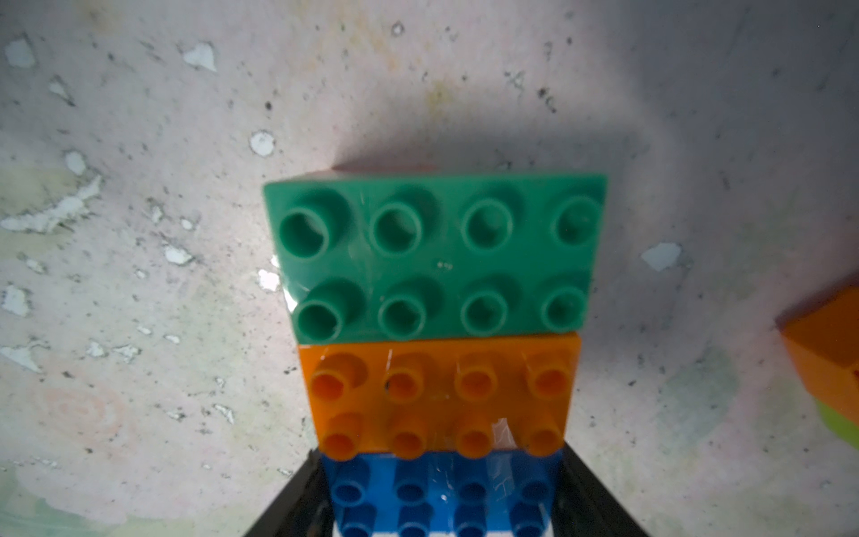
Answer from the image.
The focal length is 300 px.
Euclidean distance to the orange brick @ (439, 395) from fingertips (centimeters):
3.4
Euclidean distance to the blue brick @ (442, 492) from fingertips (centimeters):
1.3
